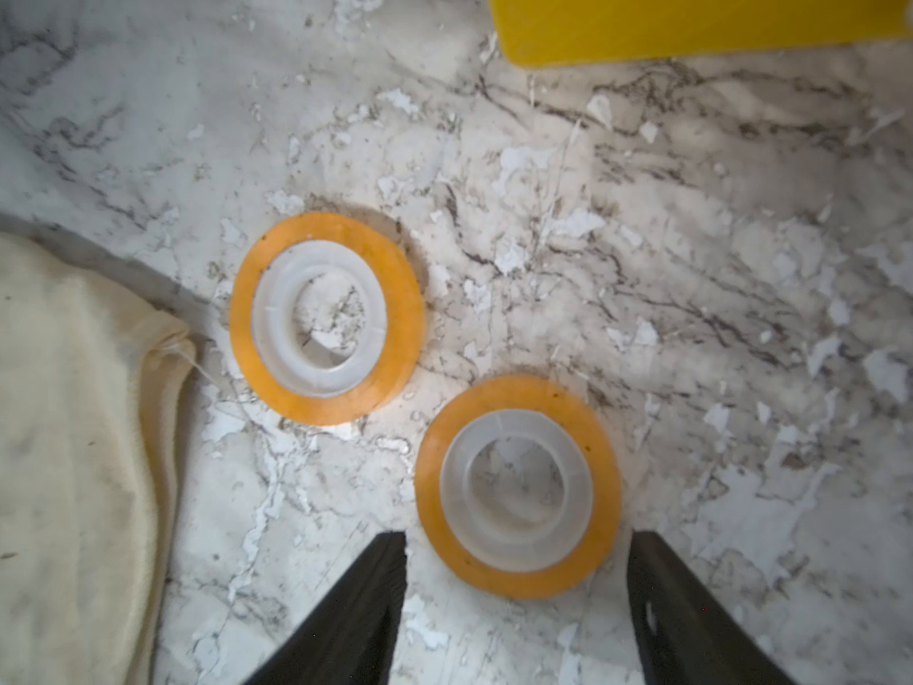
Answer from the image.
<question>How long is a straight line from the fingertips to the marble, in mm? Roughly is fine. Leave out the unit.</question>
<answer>94</answer>
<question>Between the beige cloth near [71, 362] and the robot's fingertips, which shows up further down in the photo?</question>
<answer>the robot's fingertips</answer>
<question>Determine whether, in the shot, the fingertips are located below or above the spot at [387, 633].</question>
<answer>above</answer>
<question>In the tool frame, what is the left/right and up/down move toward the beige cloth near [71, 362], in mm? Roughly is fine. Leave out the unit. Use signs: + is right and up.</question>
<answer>(-127, 33)</answer>
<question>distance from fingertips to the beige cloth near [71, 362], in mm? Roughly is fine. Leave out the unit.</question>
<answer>135</answer>
